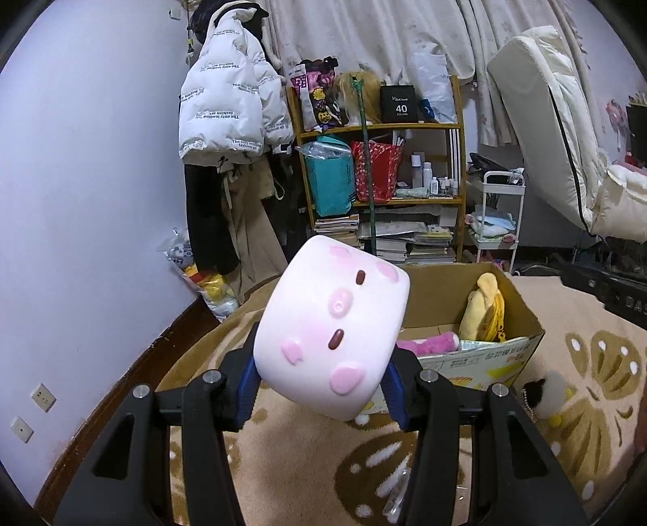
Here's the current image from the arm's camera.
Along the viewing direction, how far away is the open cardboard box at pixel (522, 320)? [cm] 20.5 centimeters
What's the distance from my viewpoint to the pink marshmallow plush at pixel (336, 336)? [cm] 8.0 centimeters
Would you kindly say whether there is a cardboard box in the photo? Yes, there is
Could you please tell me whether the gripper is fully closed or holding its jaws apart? Jaws apart, around an object
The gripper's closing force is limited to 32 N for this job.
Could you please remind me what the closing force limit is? 32 N
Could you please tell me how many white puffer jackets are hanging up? There is one white puffer jacket hanging up.
